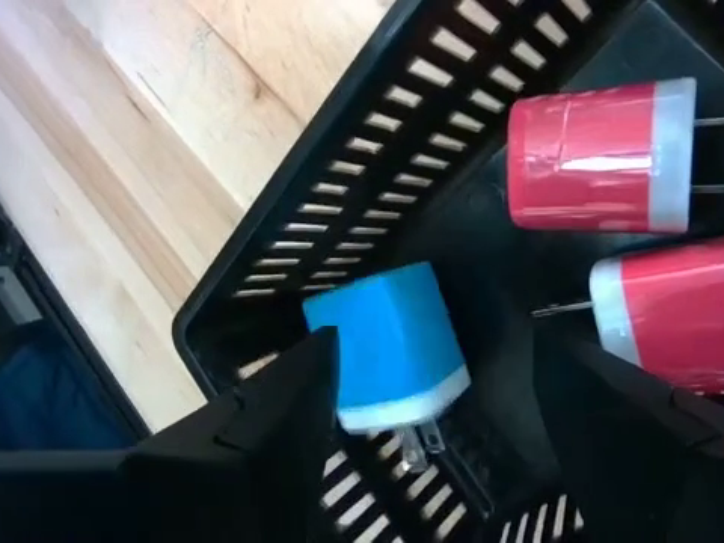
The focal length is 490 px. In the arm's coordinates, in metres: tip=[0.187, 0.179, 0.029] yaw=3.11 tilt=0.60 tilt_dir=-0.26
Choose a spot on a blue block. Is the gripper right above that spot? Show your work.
Blue block: pixel (383, 350)
Where the gripper would land: (516, 305)
Offset right in the image: about -0.024 m
Offset up in the image: about -0.008 m
Image right, in the arm's axes = (cos(yaw), sin(yaw)) = (cos(3.11), sin(3.11)) = (-1.000, 0.032)
Image up, in the arm's axes = (-sin(yaw), cos(yaw)) = (-0.032, -1.000)
Move = offset right * image right + offset up * image up = -0.024 * (-1.000, 0.032) + (-0.008) * (-0.032, -1.000) = (0.024, 0.007) m
New position = tip + move = (0.187, 0.179) + (0.024, 0.007) = (0.211, 0.186) m
Distance to move = sqrt(0.024^2 + 0.007^2) = 0.025 m
Lined up (within 0.02 m)? 0.025 >= 0.02, so no
